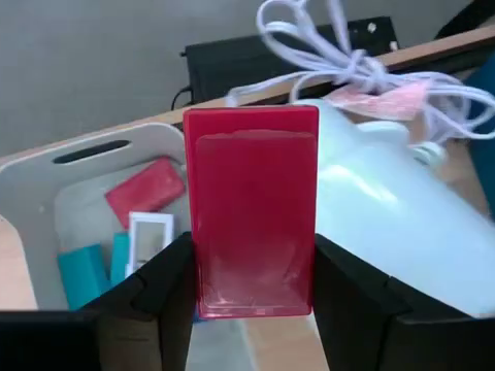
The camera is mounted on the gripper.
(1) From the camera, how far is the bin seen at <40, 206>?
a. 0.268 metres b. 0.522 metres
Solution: a.
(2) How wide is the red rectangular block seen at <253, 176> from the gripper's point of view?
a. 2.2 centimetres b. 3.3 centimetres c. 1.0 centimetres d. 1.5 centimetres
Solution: b.
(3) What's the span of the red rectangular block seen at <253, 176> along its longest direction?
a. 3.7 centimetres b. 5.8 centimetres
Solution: b.
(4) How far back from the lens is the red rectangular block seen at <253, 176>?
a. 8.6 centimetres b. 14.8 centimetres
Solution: a.
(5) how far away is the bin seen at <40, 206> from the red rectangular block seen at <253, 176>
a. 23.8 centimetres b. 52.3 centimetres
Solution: a.
